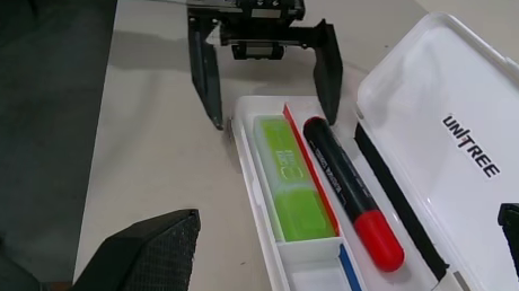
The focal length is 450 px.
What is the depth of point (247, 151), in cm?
27.1
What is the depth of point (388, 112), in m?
0.314
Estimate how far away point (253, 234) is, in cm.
24.8
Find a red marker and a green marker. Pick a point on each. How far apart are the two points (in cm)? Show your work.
Red marker: pixel (370, 225), depth: about 23.8 cm
Green marker: pixel (297, 202), depth: about 23.9 cm
Offset in the image plane: about 4.1 cm
Depth offset = 23.9 - 23.8 = 0.1 cm
Total distance = sqrt(offset in the image plane^2 + depth offset^2) = sqrt(4.1^2 + 0.1^2) = 4.1 cm
